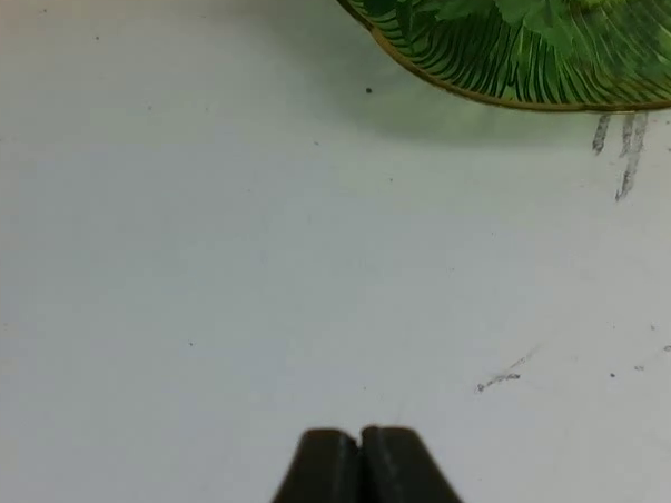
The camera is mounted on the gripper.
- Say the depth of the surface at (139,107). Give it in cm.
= 45.0
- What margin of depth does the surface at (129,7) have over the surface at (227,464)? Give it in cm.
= 7.0
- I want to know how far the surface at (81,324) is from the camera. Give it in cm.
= 42.6
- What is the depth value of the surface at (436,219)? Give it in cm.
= 41.0
